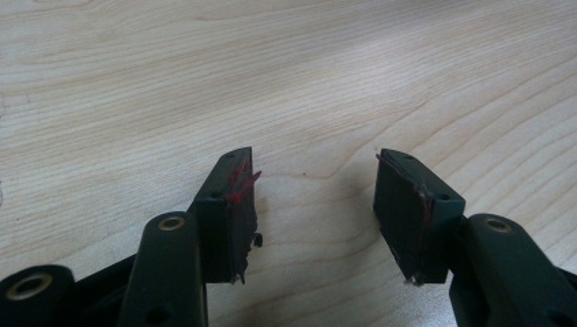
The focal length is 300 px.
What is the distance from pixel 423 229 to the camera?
0.070 m

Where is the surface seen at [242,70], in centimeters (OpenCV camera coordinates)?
(-2.2, -4.4, 14.0)

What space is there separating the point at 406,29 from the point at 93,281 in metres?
0.169

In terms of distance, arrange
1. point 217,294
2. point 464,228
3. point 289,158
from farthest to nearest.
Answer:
point 289,158 > point 217,294 > point 464,228

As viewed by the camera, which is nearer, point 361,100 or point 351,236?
point 351,236

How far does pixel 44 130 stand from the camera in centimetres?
12.3

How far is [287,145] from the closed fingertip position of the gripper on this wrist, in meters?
0.017

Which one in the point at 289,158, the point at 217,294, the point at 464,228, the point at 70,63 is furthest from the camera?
the point at 70,63

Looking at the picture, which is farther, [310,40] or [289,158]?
[310,40]

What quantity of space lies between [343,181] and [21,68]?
6.21 inches

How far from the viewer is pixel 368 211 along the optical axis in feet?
0.356

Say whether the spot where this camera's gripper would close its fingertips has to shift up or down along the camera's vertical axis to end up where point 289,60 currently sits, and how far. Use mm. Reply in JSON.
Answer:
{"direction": "up", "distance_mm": 52}

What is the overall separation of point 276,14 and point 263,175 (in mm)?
96

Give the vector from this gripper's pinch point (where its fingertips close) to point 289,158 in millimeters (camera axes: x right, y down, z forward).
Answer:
(-10, -4, 7)

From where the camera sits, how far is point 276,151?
0.393 ft

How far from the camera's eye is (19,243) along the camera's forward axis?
10.2 centimetres

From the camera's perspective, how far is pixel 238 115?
12.8 cm

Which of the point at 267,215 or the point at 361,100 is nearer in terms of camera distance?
the point at 267,215

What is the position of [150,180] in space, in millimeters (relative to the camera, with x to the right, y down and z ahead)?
(-53, 6, 113)

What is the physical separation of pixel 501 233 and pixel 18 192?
155 mm

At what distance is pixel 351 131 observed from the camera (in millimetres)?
125

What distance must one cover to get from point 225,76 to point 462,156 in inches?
4.27

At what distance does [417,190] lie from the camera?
72 millimetres

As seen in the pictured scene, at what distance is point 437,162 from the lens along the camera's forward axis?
119mm

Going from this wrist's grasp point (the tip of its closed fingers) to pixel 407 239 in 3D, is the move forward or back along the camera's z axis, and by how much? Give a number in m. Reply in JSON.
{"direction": "back", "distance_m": 0.035}

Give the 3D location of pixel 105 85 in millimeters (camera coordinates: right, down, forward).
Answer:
(-84, -36, 134)

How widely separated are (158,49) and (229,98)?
49 millimetres
